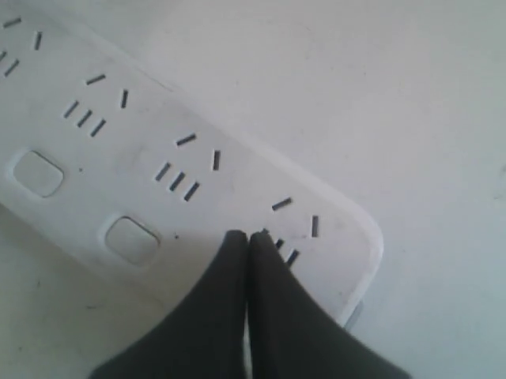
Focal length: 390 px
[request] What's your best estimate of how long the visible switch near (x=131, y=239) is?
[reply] 0.8 inches
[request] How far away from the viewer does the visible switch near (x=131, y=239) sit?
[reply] 6.0 inches
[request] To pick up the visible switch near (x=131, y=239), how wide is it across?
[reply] 0.5 inches
